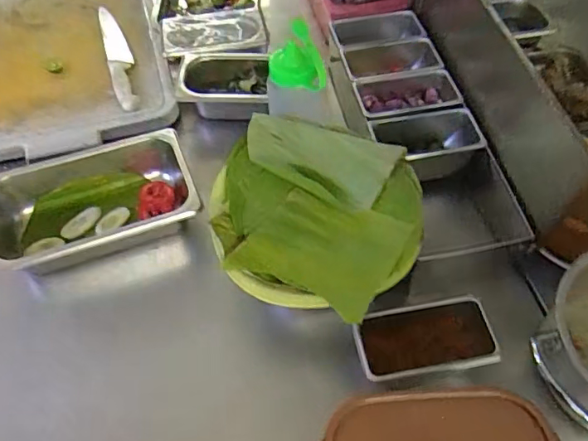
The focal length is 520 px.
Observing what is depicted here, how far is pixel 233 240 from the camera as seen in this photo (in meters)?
0.571

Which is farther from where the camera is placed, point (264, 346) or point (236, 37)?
point (236, 37)

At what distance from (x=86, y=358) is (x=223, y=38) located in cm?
52.1

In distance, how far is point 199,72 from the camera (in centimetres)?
82.0

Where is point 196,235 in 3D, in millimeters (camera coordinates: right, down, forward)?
(-128, 20, 679)

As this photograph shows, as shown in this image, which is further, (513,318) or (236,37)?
(236,37)

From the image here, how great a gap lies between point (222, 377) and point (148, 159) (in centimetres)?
31.8

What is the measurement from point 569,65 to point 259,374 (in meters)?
0.672

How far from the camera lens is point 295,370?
59.6 cm

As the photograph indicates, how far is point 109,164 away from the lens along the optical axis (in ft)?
2.353

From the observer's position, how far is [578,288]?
564 millimetres

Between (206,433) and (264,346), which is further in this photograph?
(264,346)

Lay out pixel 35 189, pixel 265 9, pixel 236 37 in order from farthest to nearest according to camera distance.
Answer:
pixel 265 9 > pixel 236 37 > pixel 35 189

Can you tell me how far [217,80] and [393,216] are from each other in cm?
40.7

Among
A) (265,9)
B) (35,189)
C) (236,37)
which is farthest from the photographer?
(265,9)

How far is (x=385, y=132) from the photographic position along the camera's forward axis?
70.7 cm

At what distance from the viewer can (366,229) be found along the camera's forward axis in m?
0.566

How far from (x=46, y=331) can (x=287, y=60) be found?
439 millimetres

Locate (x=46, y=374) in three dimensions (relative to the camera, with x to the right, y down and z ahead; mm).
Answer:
(-286, 178, 590)

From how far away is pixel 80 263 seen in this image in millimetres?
671

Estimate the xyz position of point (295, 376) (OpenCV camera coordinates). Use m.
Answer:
(0.002, 0.181, 0.592)

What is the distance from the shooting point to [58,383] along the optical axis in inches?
22.97

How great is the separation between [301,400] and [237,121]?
1.432 ft
